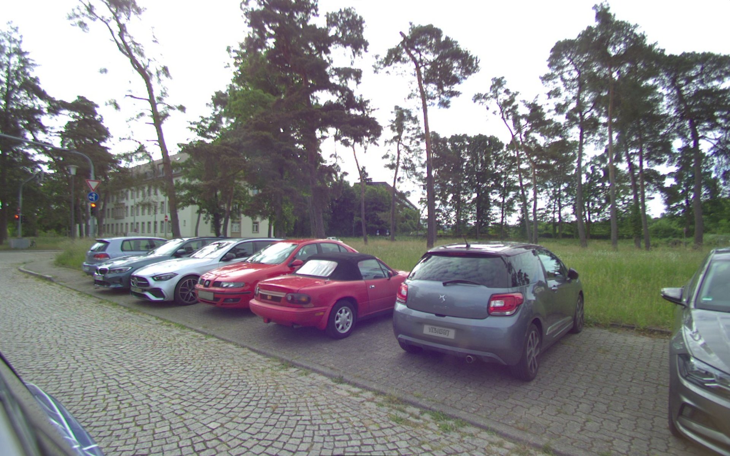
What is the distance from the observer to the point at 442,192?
5300 centimetres

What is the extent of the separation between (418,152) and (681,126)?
1252 inches

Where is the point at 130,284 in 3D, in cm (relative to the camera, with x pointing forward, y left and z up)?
(872, 526, -129)

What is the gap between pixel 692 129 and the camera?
35921mm

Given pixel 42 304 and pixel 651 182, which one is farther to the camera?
pixel 651 182

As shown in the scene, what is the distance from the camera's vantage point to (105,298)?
963cm

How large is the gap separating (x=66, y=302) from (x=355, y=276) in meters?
7.71

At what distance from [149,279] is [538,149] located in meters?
51.2

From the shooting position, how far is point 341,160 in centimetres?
1832

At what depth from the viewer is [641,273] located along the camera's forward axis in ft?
31.8

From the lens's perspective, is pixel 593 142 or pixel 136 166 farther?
pixel 593 142

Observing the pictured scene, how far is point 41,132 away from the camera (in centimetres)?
4101

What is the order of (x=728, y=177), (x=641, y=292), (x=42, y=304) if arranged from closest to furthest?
(x=641, y=292)
(x=42, y=304)
(x=728, y=177)

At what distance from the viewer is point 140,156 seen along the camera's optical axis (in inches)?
1110

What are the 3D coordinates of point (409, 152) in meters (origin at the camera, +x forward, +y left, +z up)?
(58.63, -7.72, 11.15)

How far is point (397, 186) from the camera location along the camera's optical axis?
5944 cm

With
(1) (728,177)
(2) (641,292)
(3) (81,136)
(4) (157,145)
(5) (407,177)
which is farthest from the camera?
(5) (407,177)

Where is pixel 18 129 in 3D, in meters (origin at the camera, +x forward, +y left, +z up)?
(44.02, 39.62, 11.04)

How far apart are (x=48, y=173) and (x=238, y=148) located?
1427 inches

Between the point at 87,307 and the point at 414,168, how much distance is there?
52.6 m

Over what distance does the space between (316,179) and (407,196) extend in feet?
152

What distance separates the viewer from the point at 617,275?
33.3 feet
